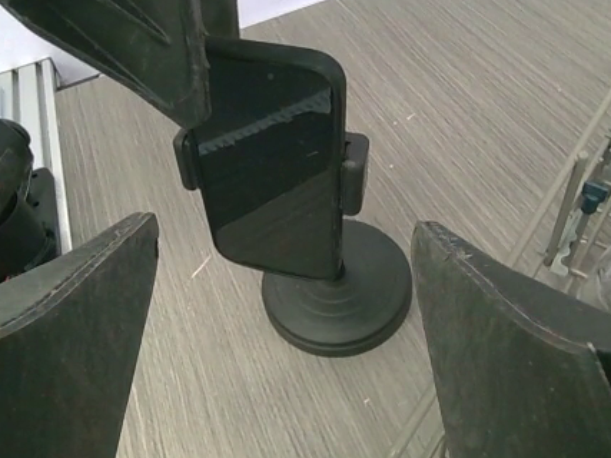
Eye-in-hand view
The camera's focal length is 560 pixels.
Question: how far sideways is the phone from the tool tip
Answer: 0.9 cm left

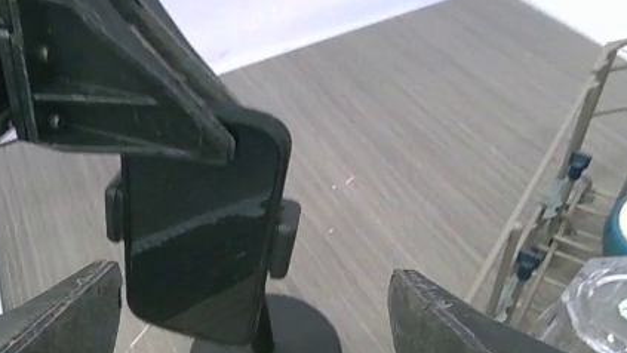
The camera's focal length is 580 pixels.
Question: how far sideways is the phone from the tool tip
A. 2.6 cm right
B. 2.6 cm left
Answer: B.

